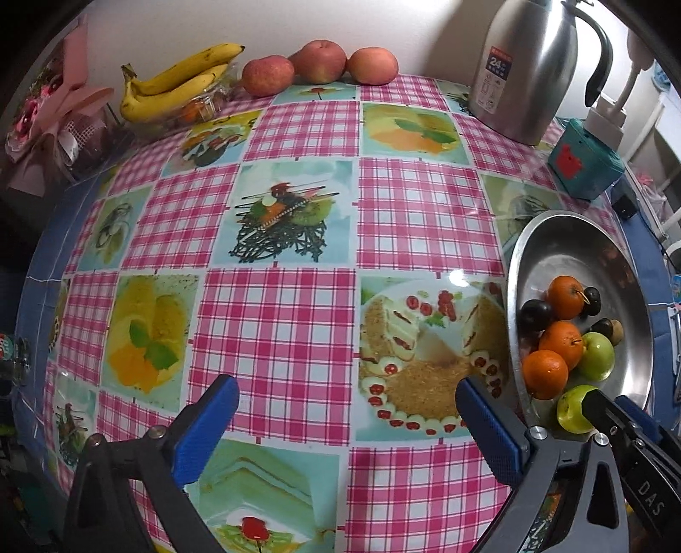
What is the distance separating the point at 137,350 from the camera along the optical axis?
171mm

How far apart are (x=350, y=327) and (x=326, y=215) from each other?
94mm

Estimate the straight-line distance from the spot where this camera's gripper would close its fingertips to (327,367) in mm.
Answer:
38

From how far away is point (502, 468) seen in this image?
6.0 cm

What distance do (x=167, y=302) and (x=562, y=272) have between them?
0.355 metres

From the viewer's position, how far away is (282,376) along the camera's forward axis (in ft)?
0.539

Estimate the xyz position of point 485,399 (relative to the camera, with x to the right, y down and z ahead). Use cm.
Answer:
(5.3, 3.8, 8.4)

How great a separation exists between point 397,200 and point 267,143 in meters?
0.156

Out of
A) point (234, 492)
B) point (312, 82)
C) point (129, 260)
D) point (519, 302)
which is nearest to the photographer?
point (234, 492)

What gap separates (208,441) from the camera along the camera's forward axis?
0.074 m

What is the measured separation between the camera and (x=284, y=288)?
185 millimetres

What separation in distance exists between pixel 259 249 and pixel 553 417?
27.2 centimetres

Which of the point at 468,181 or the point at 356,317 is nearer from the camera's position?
the point at 356,317

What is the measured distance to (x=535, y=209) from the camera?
205 mm

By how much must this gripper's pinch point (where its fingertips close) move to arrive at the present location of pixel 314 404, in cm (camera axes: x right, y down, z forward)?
(-1.9, 3.3, 2.7)

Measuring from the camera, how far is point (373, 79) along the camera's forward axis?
10.63 inches

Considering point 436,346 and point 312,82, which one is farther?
point 312,82

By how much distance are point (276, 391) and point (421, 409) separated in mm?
95

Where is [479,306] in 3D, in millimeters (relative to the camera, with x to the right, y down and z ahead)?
(100, 5, 176)

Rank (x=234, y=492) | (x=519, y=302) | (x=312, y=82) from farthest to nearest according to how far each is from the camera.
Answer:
(x=312, y=82) > (x=519, y=302) > (x=234, y=492)

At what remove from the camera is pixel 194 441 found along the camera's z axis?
0.214ft

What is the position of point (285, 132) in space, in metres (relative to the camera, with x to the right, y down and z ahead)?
(-0.066, -0.186, 0.242)

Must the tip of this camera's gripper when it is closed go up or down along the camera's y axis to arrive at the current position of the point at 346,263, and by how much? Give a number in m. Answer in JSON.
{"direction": "up", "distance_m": 0.061}

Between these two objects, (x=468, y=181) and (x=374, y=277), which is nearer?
(x=374, y=277)

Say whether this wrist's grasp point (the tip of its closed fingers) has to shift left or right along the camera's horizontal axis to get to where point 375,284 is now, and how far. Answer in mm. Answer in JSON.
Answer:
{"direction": "right", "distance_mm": 22}

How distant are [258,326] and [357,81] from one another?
0.375 m

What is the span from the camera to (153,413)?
153 millimetres
